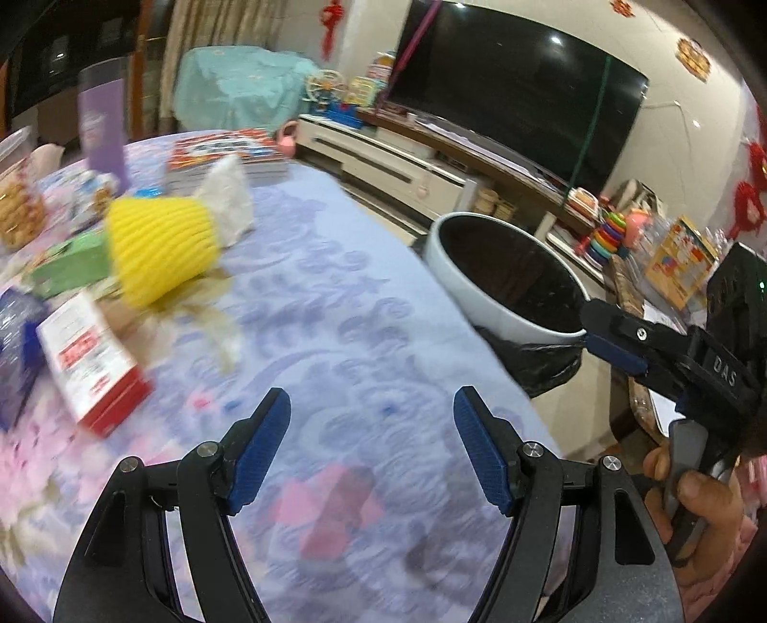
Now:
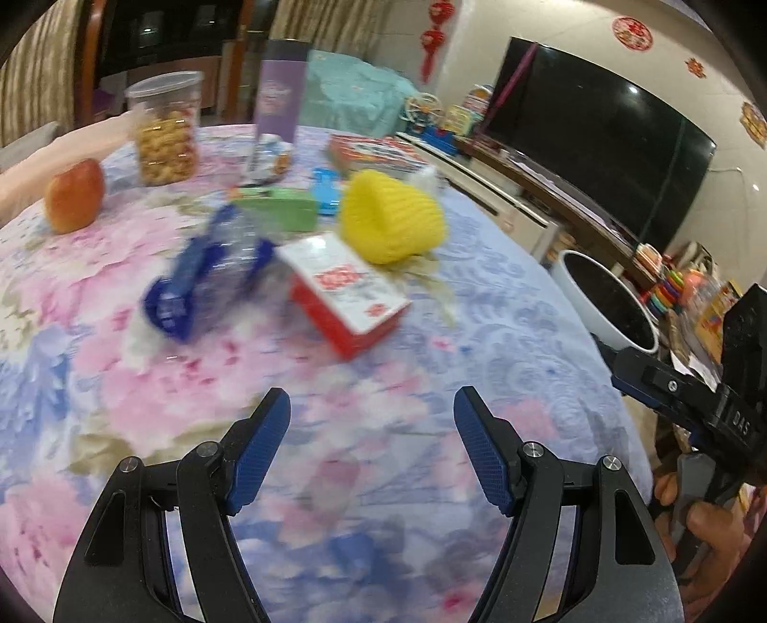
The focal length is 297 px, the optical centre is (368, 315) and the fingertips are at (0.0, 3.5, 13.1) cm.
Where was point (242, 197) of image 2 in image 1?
[43, 262]
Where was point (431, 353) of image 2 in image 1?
[186, 418]
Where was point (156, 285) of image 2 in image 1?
out of view
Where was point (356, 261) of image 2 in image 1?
[98, 322]
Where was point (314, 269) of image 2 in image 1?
[62, 343]
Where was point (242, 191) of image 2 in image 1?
[48, 253]
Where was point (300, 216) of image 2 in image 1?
[90, 266]
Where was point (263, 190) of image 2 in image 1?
[65, 244]
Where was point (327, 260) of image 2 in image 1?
[75, 327]
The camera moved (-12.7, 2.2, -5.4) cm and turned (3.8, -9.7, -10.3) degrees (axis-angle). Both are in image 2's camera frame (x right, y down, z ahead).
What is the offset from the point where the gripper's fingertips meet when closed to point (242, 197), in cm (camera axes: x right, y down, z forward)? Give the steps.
Same point in image 1: (43, 262)
Lens distortion: too large to triangulate
Depth ~ 22.8 cm
Right of the camera ~ -11.0 cm
Down from the camera ~ -10.3 cm
From the fingertips = (right, down, depth) - fingertips = (-11.0, -10.3, 22.8) - (0.0, 3.5, 13.1) = (-11.0, -13.8, 9.7) cm
If I closed now, would that point be between the fingertips? no
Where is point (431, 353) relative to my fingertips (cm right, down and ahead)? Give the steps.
Same point in image 1: (186, 418)
Lens distortion: too large to triangulate
Depth ~ 19.8 cm
Right of the camera = (x - centre x) * depth / focal length = (431 - 368) * 19.8 / 297 = 4.2 cm
Down from the camera = (y - centre y) * depth / focal length = (353 - 315) * 19.8 / 297 = 2.5 cm
From the fingertips = (right, down, depth) - fingertips = (4.2, 2.5, 19.8) - (0.0, 3.5, 13.1) = (4.2, -1.0, 6.7) cm
If I closed now, would that point be between the fingertips? no
